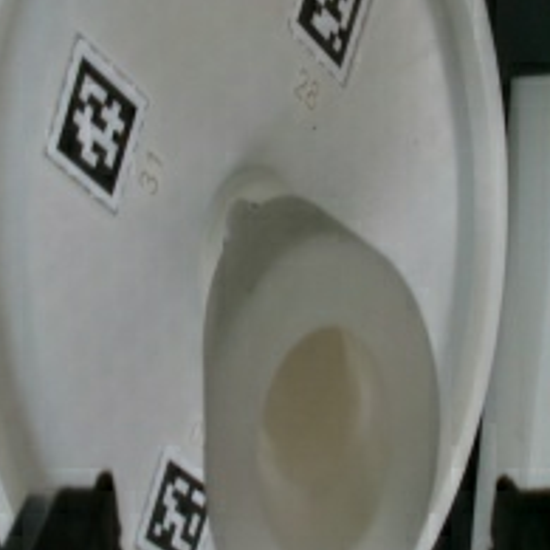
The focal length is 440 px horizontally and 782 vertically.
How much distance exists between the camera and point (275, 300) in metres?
0.075

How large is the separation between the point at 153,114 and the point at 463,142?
13.2 cm

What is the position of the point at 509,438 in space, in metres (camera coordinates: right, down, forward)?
(0.103, 0.041, 0.197)

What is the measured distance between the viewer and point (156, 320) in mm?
173

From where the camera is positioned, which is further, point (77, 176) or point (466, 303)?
point (466, 303)

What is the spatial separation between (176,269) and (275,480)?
0.327ft

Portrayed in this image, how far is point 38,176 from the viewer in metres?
0.156

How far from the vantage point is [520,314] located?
0.193 meters

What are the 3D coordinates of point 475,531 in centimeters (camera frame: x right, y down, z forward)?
(9.7, 7.0, 21.6)

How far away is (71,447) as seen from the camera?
6.54 inches

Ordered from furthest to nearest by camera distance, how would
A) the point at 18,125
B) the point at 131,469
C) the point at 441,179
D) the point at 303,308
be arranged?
the point at 441,179, the point at 131,469, the point at 18,125, the point at 303,308

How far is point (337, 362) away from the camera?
0.093m

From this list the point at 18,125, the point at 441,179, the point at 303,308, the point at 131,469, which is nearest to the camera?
the point at 303,308

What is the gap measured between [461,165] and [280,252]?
149mm

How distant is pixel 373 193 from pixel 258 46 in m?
0.060

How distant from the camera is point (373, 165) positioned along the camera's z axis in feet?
0.626

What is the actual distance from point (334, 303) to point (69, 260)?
0.119 metres

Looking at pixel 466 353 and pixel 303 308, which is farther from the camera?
pixel 466 353

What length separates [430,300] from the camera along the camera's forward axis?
20.4cm

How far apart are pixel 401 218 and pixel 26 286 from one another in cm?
14.9

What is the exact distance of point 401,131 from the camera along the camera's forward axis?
0.192 m

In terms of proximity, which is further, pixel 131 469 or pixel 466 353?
pixel 466 353

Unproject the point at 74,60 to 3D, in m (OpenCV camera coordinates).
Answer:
(-0.069, -0.042, 0.154)
